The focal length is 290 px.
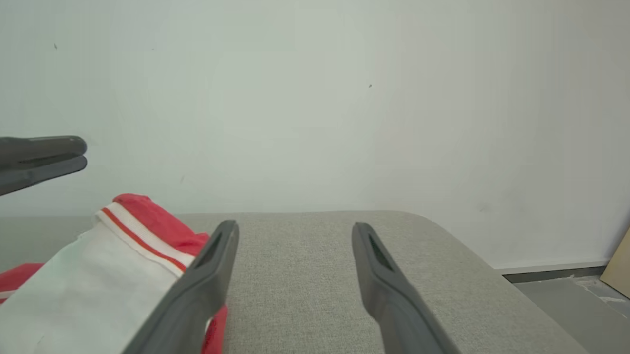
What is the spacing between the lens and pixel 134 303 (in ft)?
0.514

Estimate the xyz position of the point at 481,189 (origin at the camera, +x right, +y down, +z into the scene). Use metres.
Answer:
(0.394, 0.031, 0.721)

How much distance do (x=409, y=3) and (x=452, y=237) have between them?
0.413 meters

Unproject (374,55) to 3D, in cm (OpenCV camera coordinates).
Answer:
(10.8, -22.5, 55.8)

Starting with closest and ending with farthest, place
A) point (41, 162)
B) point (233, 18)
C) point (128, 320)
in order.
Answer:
1. point (41, 162)
2. point (128, 320)
3. point (233, 18)

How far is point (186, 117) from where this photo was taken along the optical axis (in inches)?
20.87

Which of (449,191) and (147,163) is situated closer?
(147,163)

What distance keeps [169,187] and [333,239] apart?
0.372m

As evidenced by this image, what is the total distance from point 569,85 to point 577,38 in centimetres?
9.7

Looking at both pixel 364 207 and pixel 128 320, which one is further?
pixel 364 207

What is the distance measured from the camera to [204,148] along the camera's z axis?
55.6 cm

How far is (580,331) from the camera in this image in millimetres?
719

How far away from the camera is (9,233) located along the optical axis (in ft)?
1.061

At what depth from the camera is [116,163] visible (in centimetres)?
53.3

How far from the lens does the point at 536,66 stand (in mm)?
632

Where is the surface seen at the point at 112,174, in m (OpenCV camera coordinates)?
(-0.393, -0.005, 0.538)

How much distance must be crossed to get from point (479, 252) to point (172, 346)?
0.888 meters

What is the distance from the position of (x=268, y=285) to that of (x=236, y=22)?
434 millimetres

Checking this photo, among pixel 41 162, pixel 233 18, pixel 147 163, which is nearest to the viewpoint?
pixel 41 162

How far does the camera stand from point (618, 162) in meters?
0.773

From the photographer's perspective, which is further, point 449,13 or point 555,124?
point 555,124

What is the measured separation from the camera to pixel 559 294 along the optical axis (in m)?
0.850

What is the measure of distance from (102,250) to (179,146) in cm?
42.0
